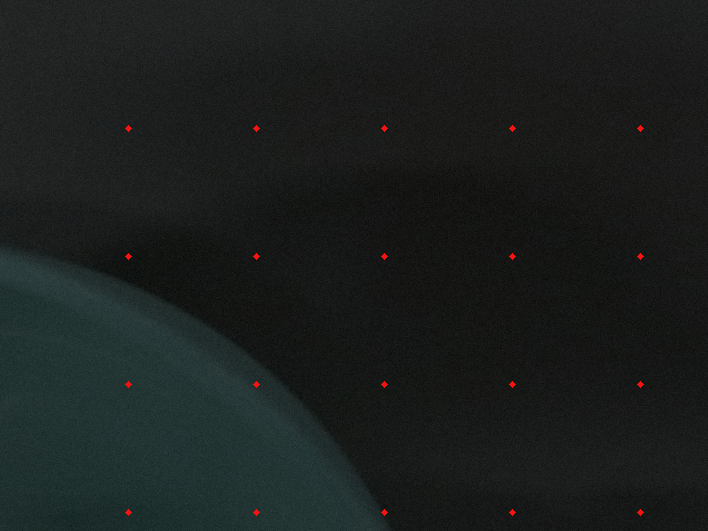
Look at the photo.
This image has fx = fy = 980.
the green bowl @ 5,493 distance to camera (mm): 176
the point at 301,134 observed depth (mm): 175
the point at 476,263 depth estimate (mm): 176
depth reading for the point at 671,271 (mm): 174
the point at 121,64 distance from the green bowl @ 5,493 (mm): 80
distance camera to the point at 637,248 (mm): 174
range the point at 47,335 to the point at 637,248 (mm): 105
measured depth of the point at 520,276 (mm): 176
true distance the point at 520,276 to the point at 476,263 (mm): 8
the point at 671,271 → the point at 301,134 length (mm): 70
